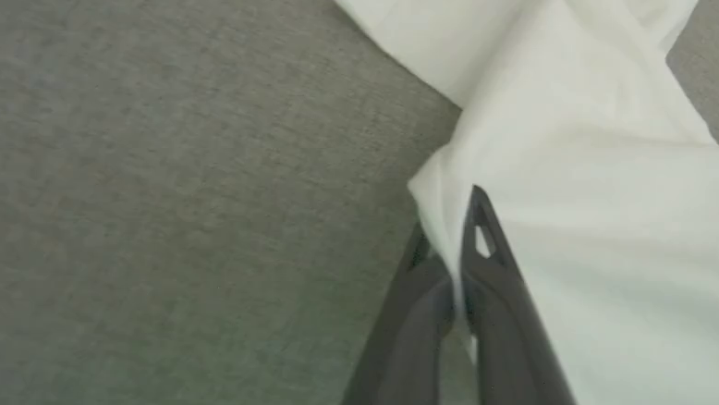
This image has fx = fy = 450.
Q1. Depth ordering question: the point at [662, 44] in front of the point at [241, 293] relative to the camera? True or false?
A1. false

Q2. In terms of depth, which comes first from the camera: the point at [542, 236] or the point at [104, 279]? Answer in a sentence.
A2. In the comparison between the point at [542, 236] and the point at [104, 279], the closer to the camera is the point at [104, 279].

Q3. What's the range from the camera to the point at [100, 126]? Tell me briefly.
A3. The depth of the point at [100, 126] is 13.9 cm.

Q4. Tell me how far into the scene the point at [630, 328] sits, measured from the camera. Answer in a sentence.
A4. The point at [630, 328] lies at roughly 15.9 cm from the camera.

Q5. Estimate the camera's range to the point at [219, 153]. Answer in a sentence.
A5. The photo places the point at [219, 153] at a depth of 14.2 cm.

